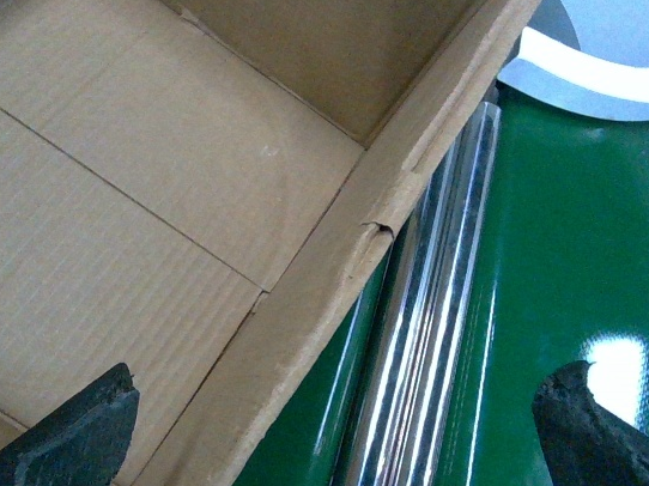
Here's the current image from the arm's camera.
Prompt: How far apart sideways are the gripper tips and the shiny metal roller, and in what direction?
Response: 9.3 centimeters right

Prompt: Approach-axis distance from fingertips to the shiny metal roller, please.
Response: 22.2 centimeters

